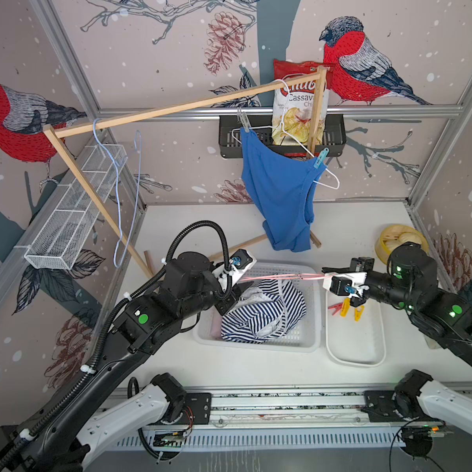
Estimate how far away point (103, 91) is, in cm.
90.5
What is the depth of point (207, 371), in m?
0.820
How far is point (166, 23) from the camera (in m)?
0.780
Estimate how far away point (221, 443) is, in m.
0.708
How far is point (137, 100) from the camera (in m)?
0.924
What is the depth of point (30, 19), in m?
0.701
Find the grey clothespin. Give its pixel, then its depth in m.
(247, 125), 0.817 m
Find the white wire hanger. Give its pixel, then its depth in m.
(233, 129), 0.878 m
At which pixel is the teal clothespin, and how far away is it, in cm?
(321, 156), 70.8 cm
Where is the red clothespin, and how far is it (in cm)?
(336, 307), 91.8 cm
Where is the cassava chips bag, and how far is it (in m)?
(294, 108), 0.871 m
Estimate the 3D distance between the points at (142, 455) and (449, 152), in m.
1.321
